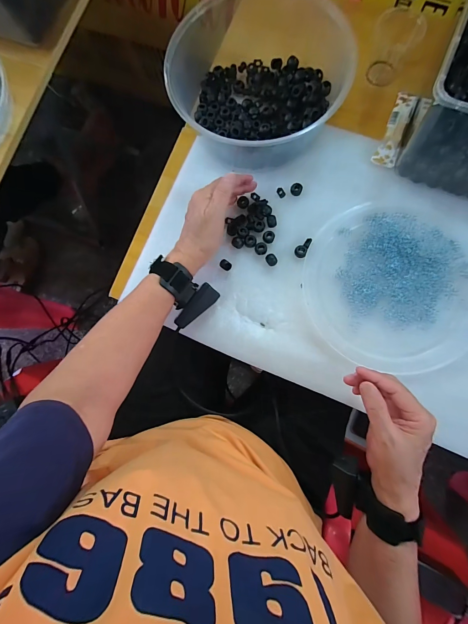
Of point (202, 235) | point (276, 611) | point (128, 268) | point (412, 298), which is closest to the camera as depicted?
point (276, 611)

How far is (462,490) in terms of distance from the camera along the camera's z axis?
728 mm

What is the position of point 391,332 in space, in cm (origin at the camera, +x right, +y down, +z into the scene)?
(22.1, 2.9, 40.0)

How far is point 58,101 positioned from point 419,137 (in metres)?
1.334

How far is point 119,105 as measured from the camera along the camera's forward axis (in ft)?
3.236

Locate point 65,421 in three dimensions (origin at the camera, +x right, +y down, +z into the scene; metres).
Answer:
(-0.148, 0.097, 0.251)

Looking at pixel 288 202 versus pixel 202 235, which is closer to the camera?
pixel 202 235

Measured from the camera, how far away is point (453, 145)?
0.385 meters

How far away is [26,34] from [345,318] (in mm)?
657

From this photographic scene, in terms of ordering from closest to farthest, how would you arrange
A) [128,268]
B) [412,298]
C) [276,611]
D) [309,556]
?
[276,611], [309,556], [412,298], [128,268]

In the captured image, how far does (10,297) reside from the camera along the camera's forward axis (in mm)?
781

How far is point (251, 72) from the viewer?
463 millimetres

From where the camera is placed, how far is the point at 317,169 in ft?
1.405

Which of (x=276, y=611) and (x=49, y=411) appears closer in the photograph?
(x=276, y=611)

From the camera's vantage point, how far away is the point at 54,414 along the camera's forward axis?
0.252m

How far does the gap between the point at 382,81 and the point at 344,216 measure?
243 millimetres

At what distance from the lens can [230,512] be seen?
250 millimetres

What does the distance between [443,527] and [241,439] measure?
61.7cm

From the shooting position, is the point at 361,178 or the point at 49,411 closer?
the point at 49,411

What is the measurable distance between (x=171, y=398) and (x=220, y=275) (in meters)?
0.208

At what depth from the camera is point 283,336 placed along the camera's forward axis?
42.0cm

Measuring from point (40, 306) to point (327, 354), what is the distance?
863 mm

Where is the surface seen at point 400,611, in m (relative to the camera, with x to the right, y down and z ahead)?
(0.179, 0.321, 0.306)
